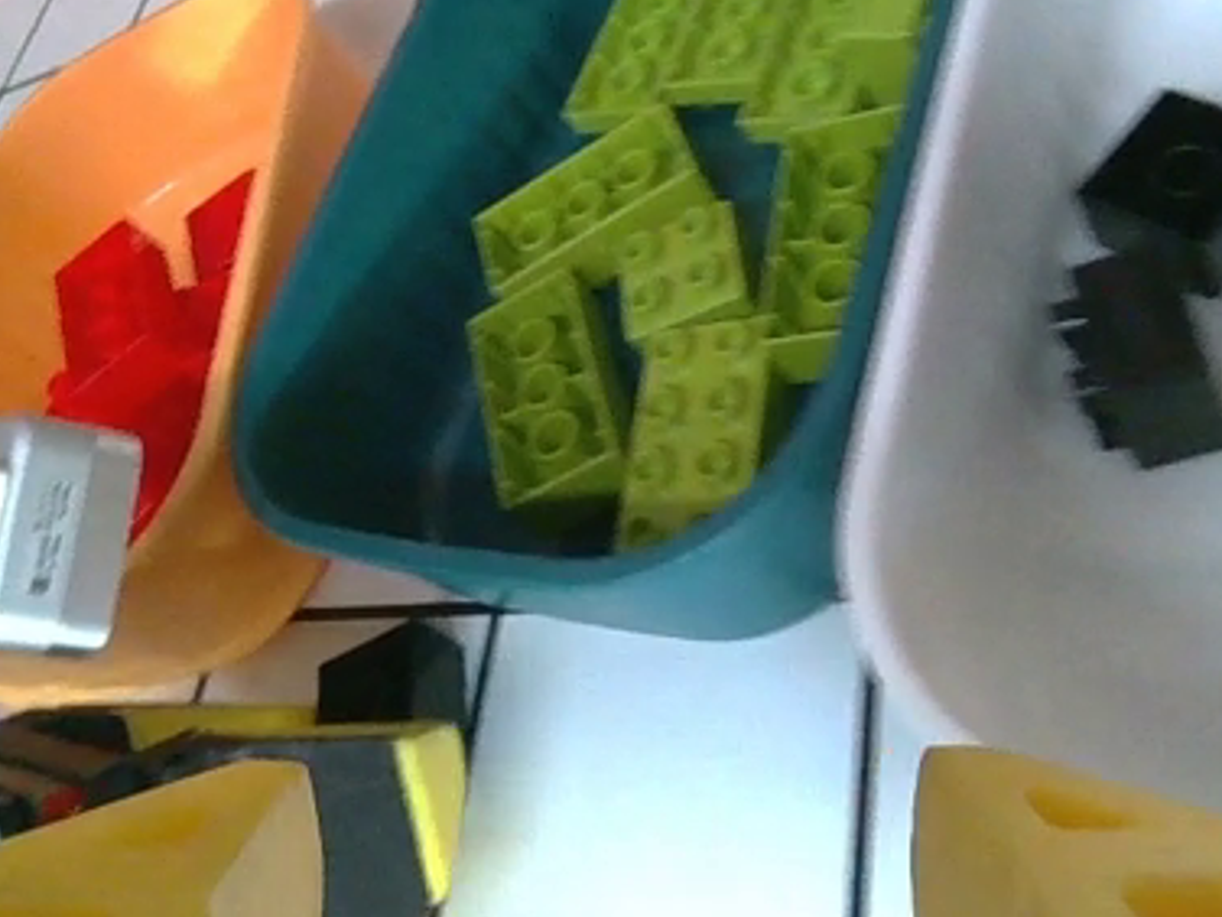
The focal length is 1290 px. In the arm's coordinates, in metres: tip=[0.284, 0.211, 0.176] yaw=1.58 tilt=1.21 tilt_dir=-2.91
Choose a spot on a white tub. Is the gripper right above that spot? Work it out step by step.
White tub: at (973, 469)
Where the gripper would land: below the picture
Offset right in the picture ≈ 0.006 m
Offset up in the picture ≈ 0.099 m
Picture right, in the arm's axes = (cos(yaw), sin(yaw)) = (cos(1.58), sin(1.58)) = (-0.009, 1.000)
Picture up, in the arm's axes = (-sin(yaw), cos(yaw)) = (-1.000, -0.009)
Move = offset right × picture right + offset up × picture up = 0.006 × (-0.009, 1.000) + 0.099 × (-1.000, -0.009) = (-0.099, 0.005) m
Goal = tip + move = (0.284, 0.211) + (-0.099, 0.005) = (0.185, 0.216) m
Length of the move = √((-0.099)² + 0.005²) = 0.099 m
Lined up (within 0.02 m)? 0.099 ≥ 0.02, so no
